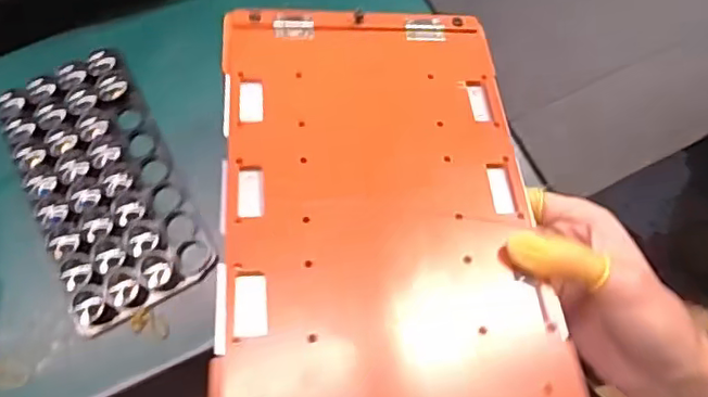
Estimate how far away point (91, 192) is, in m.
0.43
